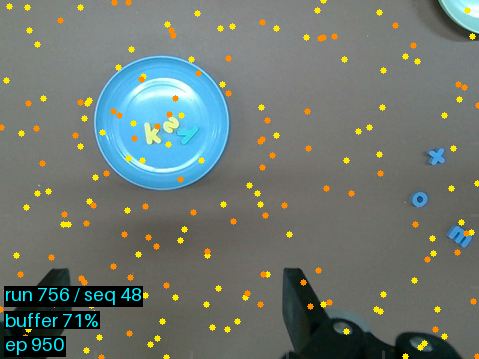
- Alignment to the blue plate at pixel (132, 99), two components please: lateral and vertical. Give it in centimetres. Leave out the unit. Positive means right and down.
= [-9.3, -9.0]
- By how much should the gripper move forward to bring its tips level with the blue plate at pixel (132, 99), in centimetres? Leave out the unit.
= 38.4
